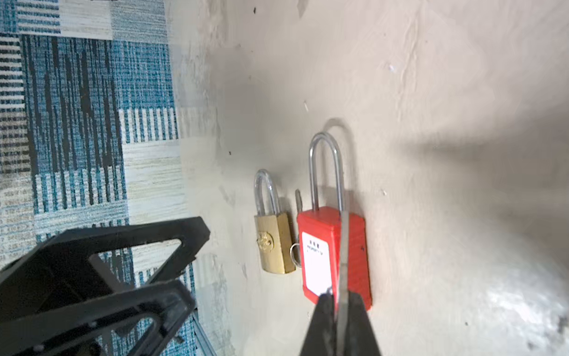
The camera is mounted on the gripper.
Guess how far pixel x=35, y=117 is from the lens. Answer in a sentence. Pixel x=35, y=117 is at a depth of 67.7 cm.
What's the camera depth reading for pixel x=138, y=68? Answer in a sentence. The z-distance from the camera to pixel x=138, y=68 is 74.1 cm.
Estimate the camera's range to pixel x=256, y=351. Answer in a sentence. As far as I can tell, pixel x=256, y=351 is 36.7 cm from the camera.
